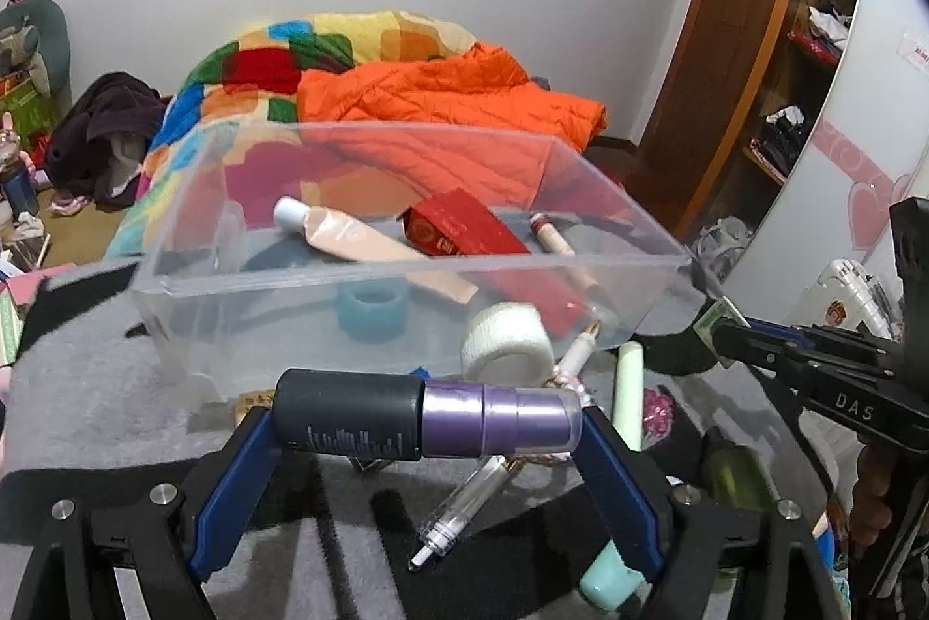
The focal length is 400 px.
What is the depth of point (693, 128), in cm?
170.9
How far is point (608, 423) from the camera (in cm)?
9.7
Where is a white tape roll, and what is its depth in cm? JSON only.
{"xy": [507, 341], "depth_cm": 15.1}
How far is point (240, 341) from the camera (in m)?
0.144
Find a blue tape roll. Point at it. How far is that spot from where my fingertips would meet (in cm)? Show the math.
Where the fingertips would meet: pixel (426, 407), depth ≈ 13.1 cm
Blue tape roll: pixel (373, 309), depth ≈ 15.1 cm
Ahead = object depth - fingertip depth = 15.1 - 13.1 = 2.0 cm
Right of the fingertips ≈ -2.0 cm
Down from the fingertips ≈ -3.2 cm
Total distance = sqrt(ahead^2 + right^2 + down^2) = sqrt(2.0^2 + (-2.0)^2 + (-3.2)^2) = 4.3 cm
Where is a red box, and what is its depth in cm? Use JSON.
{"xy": [459, 224], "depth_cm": 25.8}
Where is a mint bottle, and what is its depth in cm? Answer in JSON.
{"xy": [609, 580], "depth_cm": 11.4}
